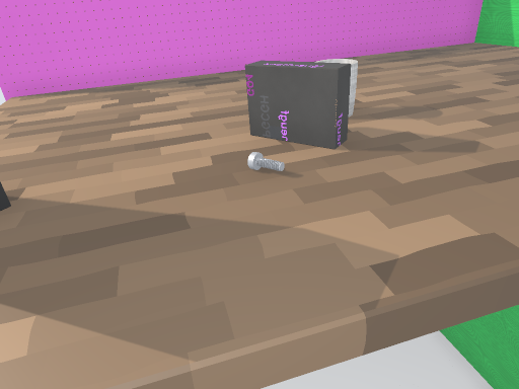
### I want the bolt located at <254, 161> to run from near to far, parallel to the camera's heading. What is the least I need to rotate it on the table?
52 deg

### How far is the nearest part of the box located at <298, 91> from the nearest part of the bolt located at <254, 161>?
6.2 centimeters

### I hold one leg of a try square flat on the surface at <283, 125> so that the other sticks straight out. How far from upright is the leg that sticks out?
90 deg

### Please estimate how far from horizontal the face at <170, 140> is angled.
0 deg

